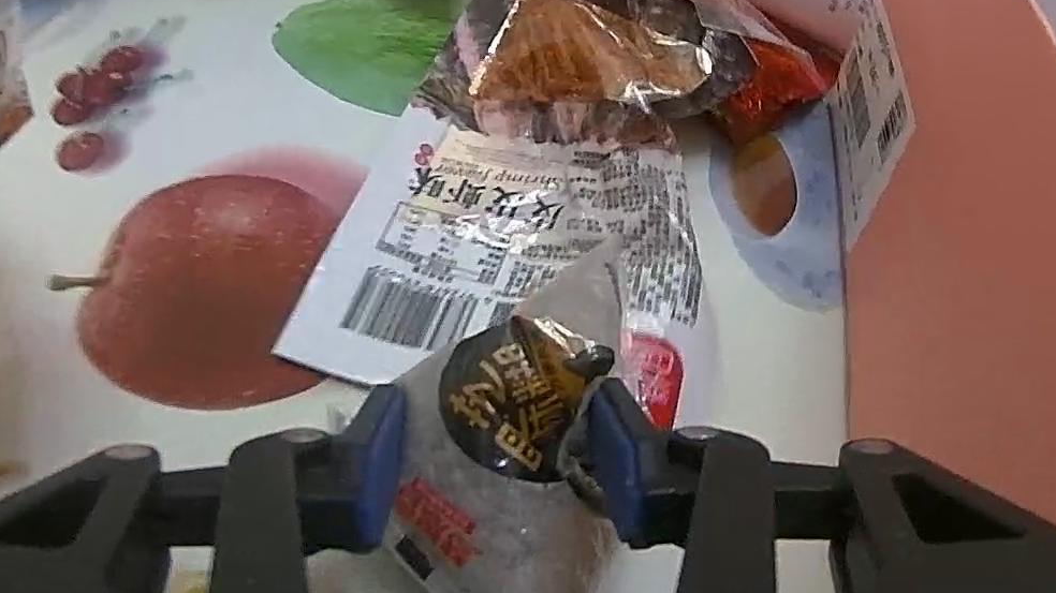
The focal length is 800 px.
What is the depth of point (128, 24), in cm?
29.8
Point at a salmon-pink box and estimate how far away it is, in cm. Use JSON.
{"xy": [1006, 234], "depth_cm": 14.0}
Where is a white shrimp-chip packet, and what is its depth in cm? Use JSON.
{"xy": [480, 234], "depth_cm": 24.0}
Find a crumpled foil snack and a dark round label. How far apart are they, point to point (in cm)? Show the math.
Crumpled foil snack: at (575, 50), depth ≈ 26.6 cm
Dark round label: at (517, 405), depth ≈ 13.8 cm
Difference across the image ≈ 9.2 cm
Depth difference = 26.6 - 13.8 = 12.8 cm
Distance = √(difference across the image² + depth difference²) = √(9.2² + 12.8²) = 15.8 cm
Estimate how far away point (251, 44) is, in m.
0.293
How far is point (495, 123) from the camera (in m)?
0.266
